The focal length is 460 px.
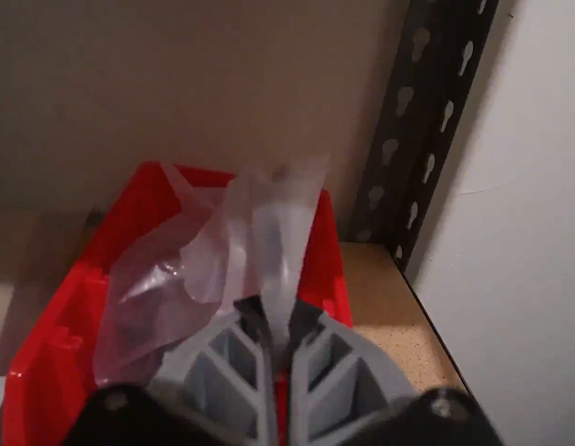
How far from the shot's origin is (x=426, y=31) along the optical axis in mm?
274

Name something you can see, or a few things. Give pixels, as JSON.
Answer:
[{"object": "small clear plastic bag", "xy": [205, 273]}]

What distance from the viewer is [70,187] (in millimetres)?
312

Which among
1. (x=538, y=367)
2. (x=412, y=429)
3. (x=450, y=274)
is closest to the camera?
(x=412, y=429)

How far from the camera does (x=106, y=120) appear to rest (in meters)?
0.29

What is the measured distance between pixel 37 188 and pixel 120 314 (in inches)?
7.92

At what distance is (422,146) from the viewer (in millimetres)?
305

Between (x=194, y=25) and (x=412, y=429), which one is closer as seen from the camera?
(x=412, y=429)

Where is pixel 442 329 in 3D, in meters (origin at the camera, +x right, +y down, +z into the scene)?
(0.157, 0.109, 0.457)

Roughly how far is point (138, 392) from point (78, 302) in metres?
0.08

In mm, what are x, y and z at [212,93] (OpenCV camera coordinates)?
(-49, -85, 290)

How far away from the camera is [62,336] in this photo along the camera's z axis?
13.9 centimetres

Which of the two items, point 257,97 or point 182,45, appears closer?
point 182,45

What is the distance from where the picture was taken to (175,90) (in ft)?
0.94

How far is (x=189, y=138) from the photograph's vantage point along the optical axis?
0.30 meters

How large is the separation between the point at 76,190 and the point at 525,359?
0.51 m

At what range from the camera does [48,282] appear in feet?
0.63

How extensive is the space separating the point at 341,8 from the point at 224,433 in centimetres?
26.4
